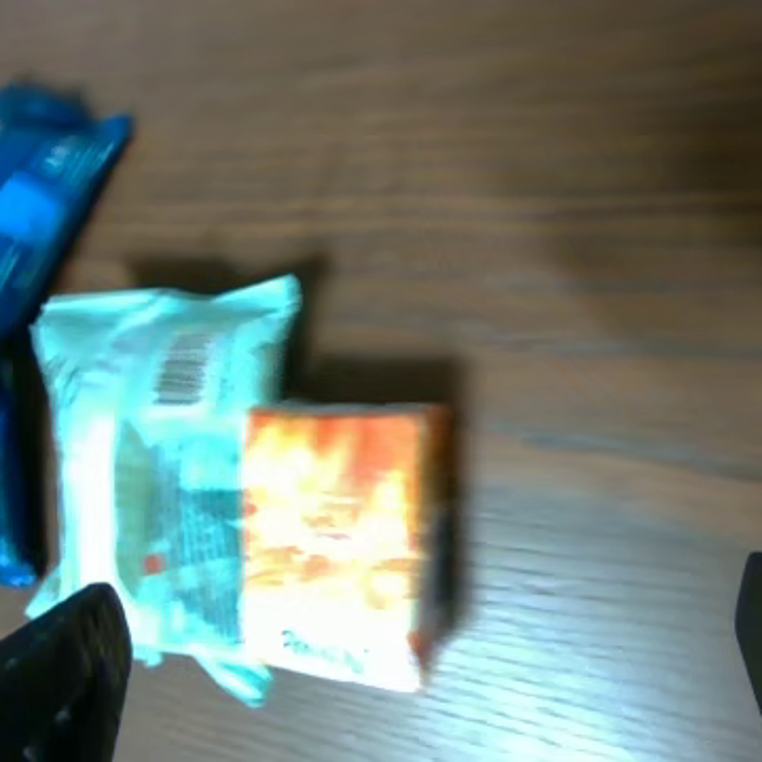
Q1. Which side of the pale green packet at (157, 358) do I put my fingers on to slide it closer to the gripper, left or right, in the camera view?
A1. left

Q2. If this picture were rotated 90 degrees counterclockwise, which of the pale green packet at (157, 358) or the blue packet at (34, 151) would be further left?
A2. the blue packet

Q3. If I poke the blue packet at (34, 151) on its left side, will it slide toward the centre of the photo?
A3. yes

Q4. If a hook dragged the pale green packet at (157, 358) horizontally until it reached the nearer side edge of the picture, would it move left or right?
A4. left

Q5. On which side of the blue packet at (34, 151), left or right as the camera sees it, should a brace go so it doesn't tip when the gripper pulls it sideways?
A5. right

